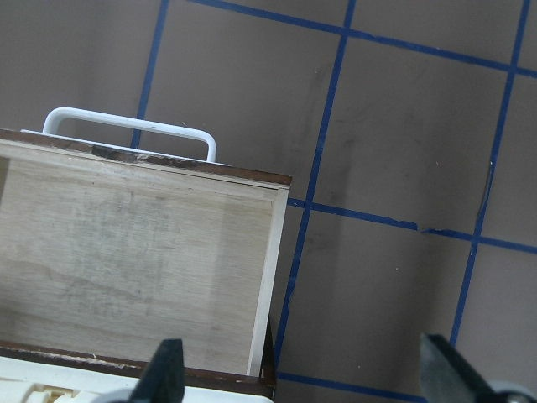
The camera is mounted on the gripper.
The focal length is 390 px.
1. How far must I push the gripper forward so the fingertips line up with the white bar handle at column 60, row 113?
0.229 m.
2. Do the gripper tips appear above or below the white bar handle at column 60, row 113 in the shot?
Below.
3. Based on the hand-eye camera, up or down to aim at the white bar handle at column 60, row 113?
Up.
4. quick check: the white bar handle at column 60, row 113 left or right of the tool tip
Left.
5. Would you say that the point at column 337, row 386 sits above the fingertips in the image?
No.
